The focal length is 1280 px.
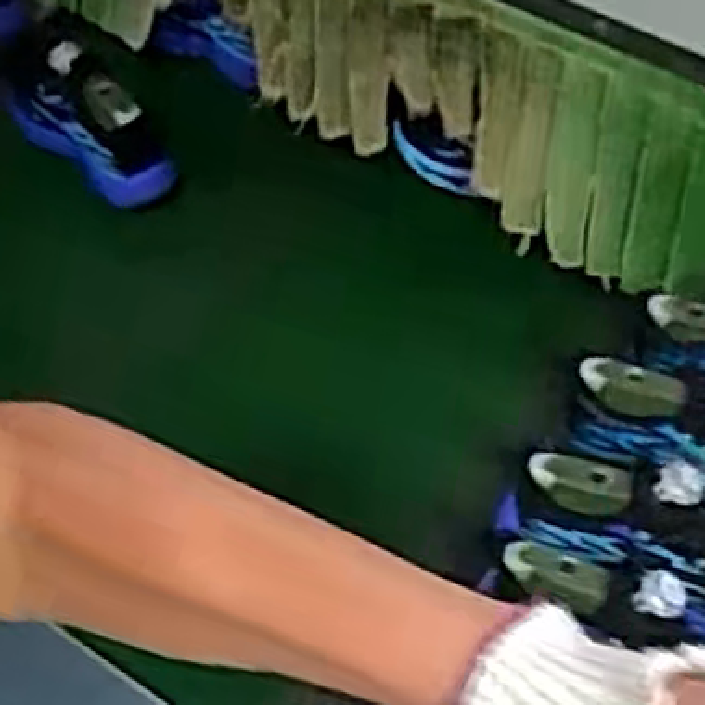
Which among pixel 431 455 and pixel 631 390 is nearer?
pixel 631 390

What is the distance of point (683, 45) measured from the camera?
3.044ft

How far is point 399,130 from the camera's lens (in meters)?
1.211

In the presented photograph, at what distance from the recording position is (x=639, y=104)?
3.255ft

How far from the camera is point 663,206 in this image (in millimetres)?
1036

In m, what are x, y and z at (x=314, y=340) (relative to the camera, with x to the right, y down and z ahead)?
(-0.035, -0.011, 1.212)

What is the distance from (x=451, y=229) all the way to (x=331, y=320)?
14.4cm

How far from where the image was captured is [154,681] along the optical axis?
89.9 cm

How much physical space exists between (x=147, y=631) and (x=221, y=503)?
0.060 m

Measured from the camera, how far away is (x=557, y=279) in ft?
3.619

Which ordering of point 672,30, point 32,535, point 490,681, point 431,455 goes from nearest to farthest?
point 490,681 < point 32,535 < point 672,30 < point 431,455

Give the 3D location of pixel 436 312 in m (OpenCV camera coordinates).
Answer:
(0.076, -0.036, 1.155)

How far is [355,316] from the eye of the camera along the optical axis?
119.6 cm

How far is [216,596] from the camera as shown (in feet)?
1.429

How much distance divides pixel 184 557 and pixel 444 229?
2.545ft

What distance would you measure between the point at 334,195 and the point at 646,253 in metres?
0.318

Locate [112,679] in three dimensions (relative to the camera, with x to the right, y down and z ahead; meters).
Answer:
(-0.164, 0.224, 0.881)

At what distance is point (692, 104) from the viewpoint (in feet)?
3.152

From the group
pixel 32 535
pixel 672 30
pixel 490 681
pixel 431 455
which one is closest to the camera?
pixel 490 681

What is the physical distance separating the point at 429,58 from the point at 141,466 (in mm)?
713

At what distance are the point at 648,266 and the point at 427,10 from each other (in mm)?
282

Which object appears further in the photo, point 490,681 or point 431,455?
point 431,455

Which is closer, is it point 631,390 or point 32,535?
point 32,535
